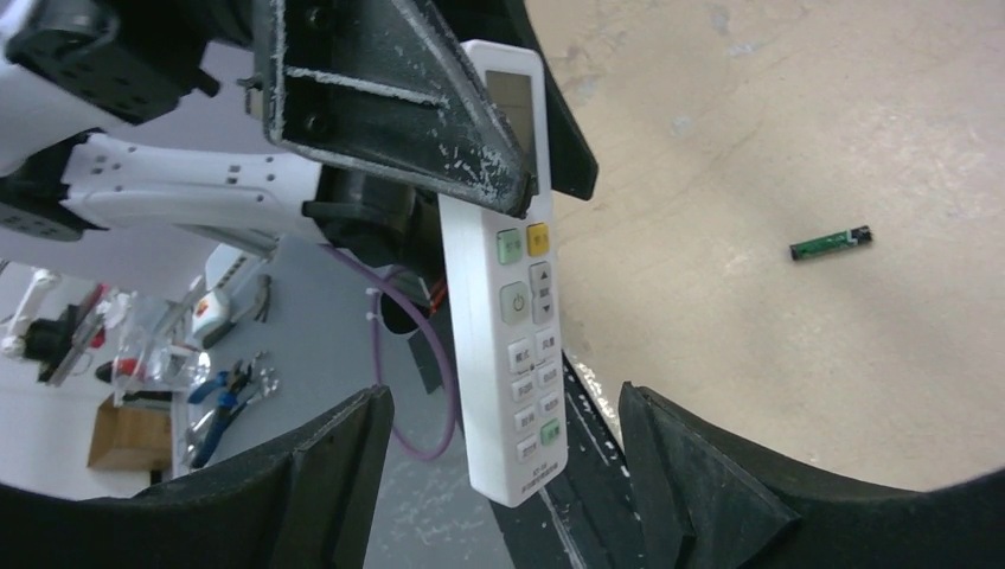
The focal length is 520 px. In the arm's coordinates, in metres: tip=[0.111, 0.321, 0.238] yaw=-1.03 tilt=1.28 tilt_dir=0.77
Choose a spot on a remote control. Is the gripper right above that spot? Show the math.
Remote control: at (497, 245)
Where the gripper would land: (727, 444)
Gap right in the picture ≈ 0.002 m
Gap up in the picture ≈ 0.041 m
Picture right, in the arm's axes = (cos(yaw), sin(yaw)) = (cos(-1.03), sin(-1.03)) = (0.515, -0.857)
Picture up, in the arm's axes = (-sin(yaw), cos(yaw)) = (0.857, 0.515)
Move = gap right × picture right + gap up × picture up = 0.002 × (0.515, -0.857) + 0.041 × (0.857, 0.515) = (0.036, 0.019) m
Target = tip + move = (0.111, 0.321) + (0.036, 0.019) = (0.147, 0.340) m
Length of the move = √(0.036² + 0.019²) = 0.041 m
Lined up (within 0.02 m)? 0.041 ≥ 0.02, so no
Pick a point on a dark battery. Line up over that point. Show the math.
Dark battery: at (849, 237)
Where the gripper would land: (727, 444)
Gap right in the picture ≈ 0.089 m
Gap up in the picture ≈ 0.112 m
Picture right, in the arm's axes = (cos(yaw), sin(yaw)) = (cos(-1.03), sin(-1.03)) = (0.515, -0.857)
Picture up, in the arm's axes = (-sin(yaw), cos(yaw)) = (0.857, 0.515)
Move = gap right × picture right + gap up × picture up = 0.089 × (0.515, -0.857) + 0.112 × (0.857, 0.515) = (0.142, -0.019) m
Target = tip + move = (0.111, 0.321) + (0.142, -0.019) = (0.253, 0.302) m
Length of the move = √(0.142² + (-0.019)²) = 0.143 m
Already lined up (within 0.02 m)? 0.143 ≥ 0.02, so no
